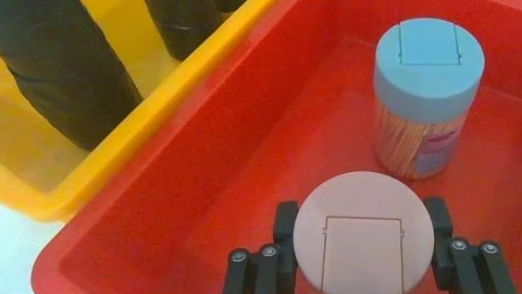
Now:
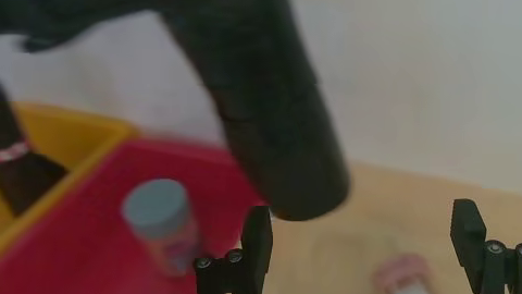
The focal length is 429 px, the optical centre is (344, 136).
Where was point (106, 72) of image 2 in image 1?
out of view
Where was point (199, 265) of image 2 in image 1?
on the gripper
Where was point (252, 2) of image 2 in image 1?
out of view
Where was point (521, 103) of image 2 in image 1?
out of view
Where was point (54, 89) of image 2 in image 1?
out of view
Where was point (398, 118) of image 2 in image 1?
out of view
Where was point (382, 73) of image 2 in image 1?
out of view
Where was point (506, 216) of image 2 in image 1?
out of view
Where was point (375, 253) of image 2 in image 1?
out of view
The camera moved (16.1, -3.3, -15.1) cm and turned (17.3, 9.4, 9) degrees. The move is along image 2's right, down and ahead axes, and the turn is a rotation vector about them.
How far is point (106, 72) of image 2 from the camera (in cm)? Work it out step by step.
Same point in image 1: out of view, so can't triangulate
Depth ≈ 42.8 cm
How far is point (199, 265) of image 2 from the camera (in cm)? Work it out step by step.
Same point in image 1: it moves with the camera, so can't triangulate
Depth ≈ 14.6 cm
